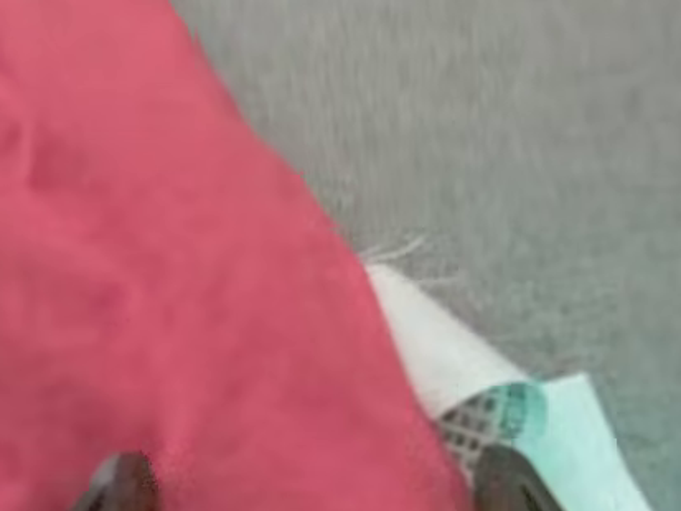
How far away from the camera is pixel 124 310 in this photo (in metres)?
0.119

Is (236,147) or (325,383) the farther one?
(236,147)

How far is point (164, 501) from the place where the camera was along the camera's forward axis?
0.327ft

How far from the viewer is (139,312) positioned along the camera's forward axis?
119 millimetres

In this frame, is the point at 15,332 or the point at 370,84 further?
the point at 370,84

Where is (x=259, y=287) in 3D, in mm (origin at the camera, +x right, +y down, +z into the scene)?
(-12, 5, 116)

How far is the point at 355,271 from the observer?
116 millimetres

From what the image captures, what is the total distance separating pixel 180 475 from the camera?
102 mm

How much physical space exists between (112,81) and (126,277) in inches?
1.52

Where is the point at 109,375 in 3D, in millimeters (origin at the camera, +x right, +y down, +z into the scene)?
(-33, 17, 112)

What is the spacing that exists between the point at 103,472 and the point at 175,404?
0.051 ft

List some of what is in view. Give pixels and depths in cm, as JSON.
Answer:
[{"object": "care label", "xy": [546, 444], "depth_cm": 9.9}]

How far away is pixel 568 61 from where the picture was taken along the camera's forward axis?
140 millimetres

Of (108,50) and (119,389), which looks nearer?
(119,389)

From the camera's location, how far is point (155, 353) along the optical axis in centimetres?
11.4

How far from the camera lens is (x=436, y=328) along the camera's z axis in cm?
10.9

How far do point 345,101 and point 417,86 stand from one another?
1.2cm

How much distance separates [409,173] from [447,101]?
17mm
